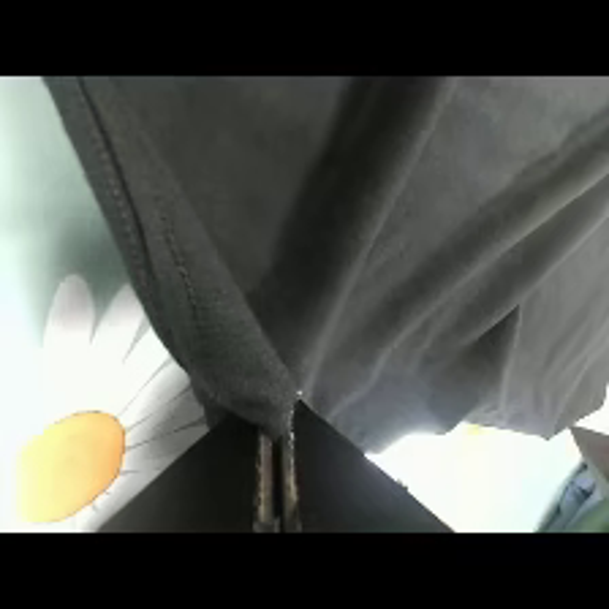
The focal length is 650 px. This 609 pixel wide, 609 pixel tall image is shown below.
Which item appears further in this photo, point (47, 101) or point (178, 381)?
point (178, 381)

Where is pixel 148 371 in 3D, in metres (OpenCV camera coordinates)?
(-0.042, 0.018, 0.204)

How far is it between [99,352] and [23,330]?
0.03 metres

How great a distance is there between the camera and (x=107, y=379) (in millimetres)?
194

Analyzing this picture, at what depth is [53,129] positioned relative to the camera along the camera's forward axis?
0.15 metres

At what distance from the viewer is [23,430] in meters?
0.18

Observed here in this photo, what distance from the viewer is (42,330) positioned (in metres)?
0.17

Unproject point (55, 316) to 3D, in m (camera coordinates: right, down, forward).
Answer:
(-0.060, 0.000, 0.172)

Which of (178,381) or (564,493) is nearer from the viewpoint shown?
(178,381)

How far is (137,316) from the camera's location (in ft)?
0.63

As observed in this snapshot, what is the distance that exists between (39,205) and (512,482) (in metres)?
0.48

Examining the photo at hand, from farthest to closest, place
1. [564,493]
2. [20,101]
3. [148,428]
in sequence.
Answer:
[564,493] > [148,428] > [20,101]

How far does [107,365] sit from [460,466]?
0.31 meters

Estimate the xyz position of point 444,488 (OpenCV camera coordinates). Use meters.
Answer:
(0.105, 0.113, 0.427)

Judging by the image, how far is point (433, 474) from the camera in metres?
0.41

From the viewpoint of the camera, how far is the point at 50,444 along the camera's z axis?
18.8cm

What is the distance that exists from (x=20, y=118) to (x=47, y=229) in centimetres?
2.7

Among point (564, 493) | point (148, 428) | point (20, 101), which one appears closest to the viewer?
point (20, 101)

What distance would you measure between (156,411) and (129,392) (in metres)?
0.01

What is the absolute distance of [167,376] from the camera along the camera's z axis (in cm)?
21.2

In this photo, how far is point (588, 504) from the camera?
2.400 ft
